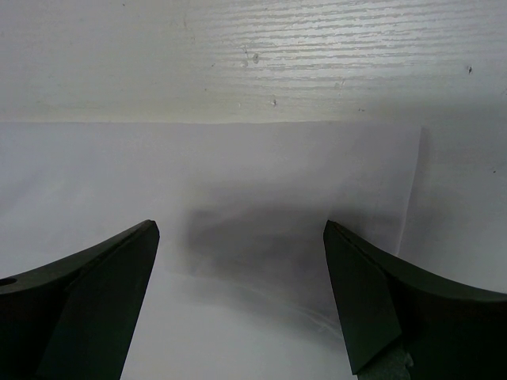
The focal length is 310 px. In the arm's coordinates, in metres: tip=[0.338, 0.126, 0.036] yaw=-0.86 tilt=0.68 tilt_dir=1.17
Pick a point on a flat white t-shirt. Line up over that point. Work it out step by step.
Flat white t-shirt: at (238, 174)
Where the gripper would land: (257, 212)
Error right in the picture ≈ -0.011 m
Error up in the picture ≈ 0.020 m
Picture right, in the arm's axes = (cos(yaw), sin(yaw)) = (cos(-0.86), sin(-0.86)) = (0.652, -0.758)
Picture up, in the arm's axes = (-sin(yaw), cos(yaw)) = (0.758, 0.652)
Move = error right * picture right + error up * picture up = -0.011 * (0.652, -0.758) + 0.020 * (0.758, 0.652) = (0.008, 0.021) m
Goal = tip + move = (0.338, 0.126) + (0.008, 0.021) = (0.346, 0.147) m
Distance to move = sqrt(0.008^2 + 0.021^2) = 0.022 m
Lined up already (within 0.02 m)? 0.022 >= 0.02, so no
